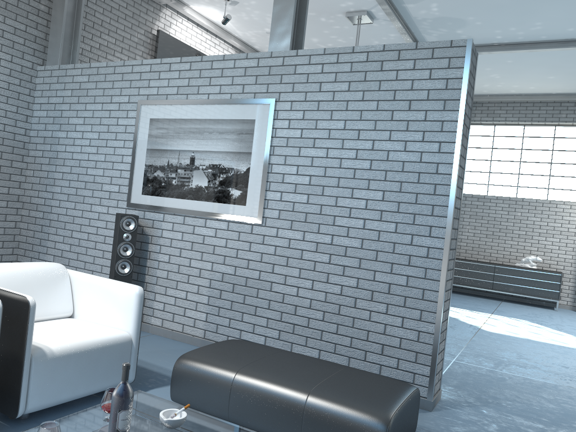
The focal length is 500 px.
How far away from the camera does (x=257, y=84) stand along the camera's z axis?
4.09 m

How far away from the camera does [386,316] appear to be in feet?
11.5

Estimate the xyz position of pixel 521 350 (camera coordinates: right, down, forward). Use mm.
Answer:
(2544, 1470, 5442)

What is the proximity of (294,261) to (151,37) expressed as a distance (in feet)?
14.9

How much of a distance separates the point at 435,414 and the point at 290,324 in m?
1.20

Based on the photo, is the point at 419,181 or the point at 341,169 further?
the point at 341,169

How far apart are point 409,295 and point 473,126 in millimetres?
8014

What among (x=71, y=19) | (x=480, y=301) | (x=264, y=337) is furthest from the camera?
(x=480, y=301)

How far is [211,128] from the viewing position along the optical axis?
427cm

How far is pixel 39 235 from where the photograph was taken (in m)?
5.28

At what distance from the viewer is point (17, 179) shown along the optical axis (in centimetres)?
535

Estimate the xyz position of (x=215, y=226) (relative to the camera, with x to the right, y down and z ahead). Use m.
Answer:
(-0.61, 0.09, 4.22)

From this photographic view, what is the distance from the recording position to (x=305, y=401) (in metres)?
2.47

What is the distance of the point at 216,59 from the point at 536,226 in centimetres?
775

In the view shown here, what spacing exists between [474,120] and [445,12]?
428 centimetres

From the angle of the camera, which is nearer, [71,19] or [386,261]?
[386,261]

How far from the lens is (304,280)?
3814 mm

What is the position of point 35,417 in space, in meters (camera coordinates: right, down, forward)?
(-1.32, 1.06, 2.61)

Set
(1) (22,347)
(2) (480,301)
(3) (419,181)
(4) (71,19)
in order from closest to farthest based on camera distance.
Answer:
(1) (22,347) → (3) (419,181) → (4) (71,19) → (2) (480,301)

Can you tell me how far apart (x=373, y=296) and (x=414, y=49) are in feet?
5.79

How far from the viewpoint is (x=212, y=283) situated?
4.21 metres

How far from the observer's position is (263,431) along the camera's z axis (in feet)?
8.42

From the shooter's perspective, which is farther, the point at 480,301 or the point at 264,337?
the point at 480,301
